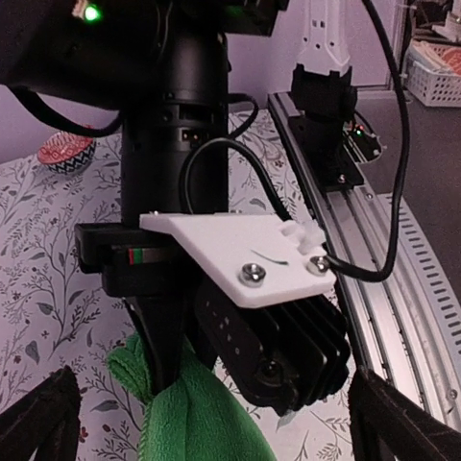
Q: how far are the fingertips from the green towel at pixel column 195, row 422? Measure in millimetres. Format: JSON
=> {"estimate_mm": 67}
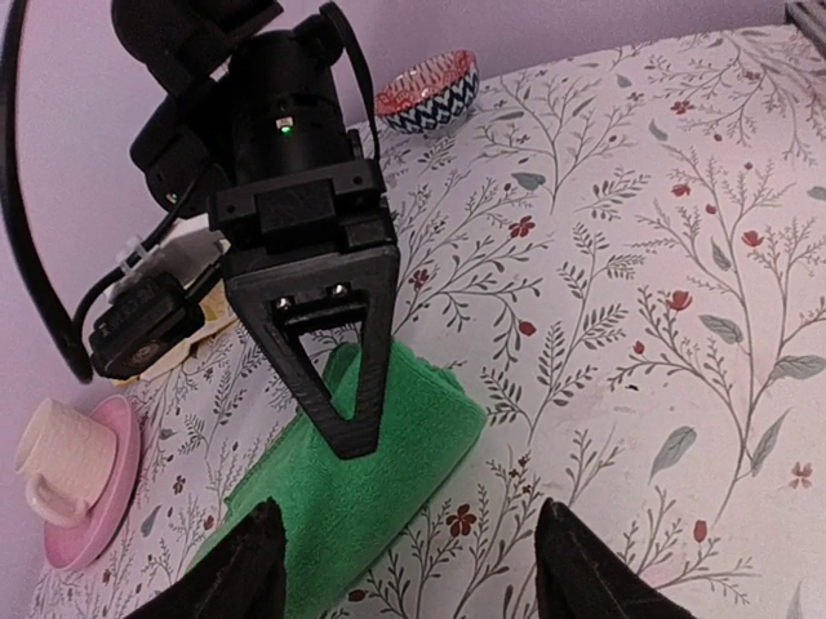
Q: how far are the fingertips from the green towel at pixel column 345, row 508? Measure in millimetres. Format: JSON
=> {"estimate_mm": 73}
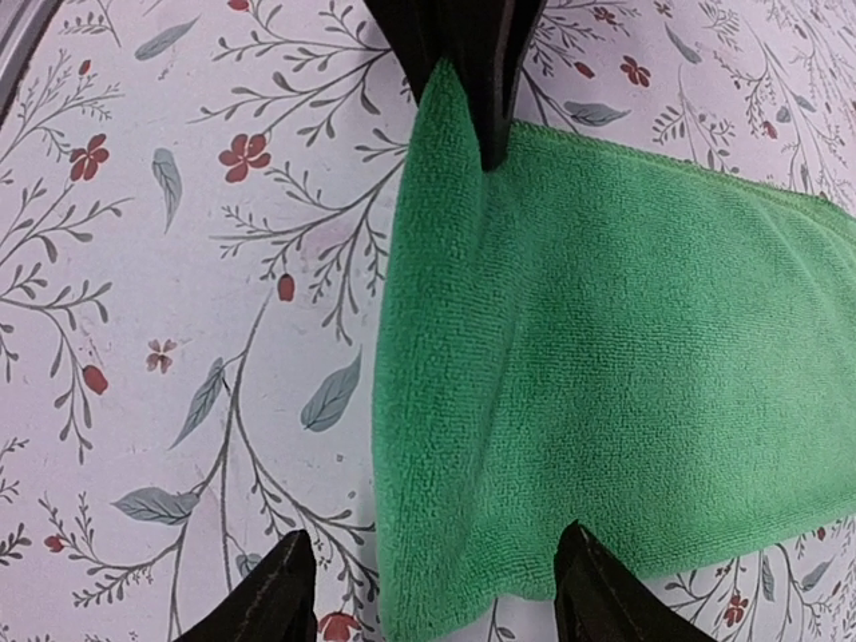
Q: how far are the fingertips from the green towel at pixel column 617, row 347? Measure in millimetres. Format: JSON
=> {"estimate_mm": 87}
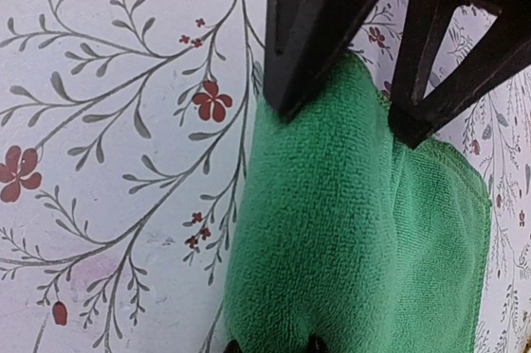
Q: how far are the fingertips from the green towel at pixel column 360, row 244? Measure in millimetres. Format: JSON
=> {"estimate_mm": 43}
